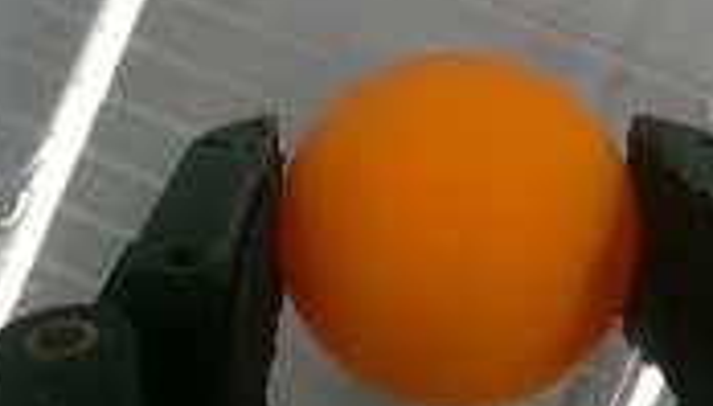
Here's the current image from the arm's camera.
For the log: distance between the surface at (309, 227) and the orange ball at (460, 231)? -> 1.5cm.
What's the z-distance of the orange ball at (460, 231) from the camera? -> 7.8cm.
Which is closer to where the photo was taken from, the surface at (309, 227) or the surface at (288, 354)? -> The surface at (309, 227).
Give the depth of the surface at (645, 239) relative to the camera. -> 8.6cm.
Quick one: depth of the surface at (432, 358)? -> 8.1cm.
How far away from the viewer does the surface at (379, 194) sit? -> 7.9cm.
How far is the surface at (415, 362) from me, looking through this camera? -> 8.1cm.
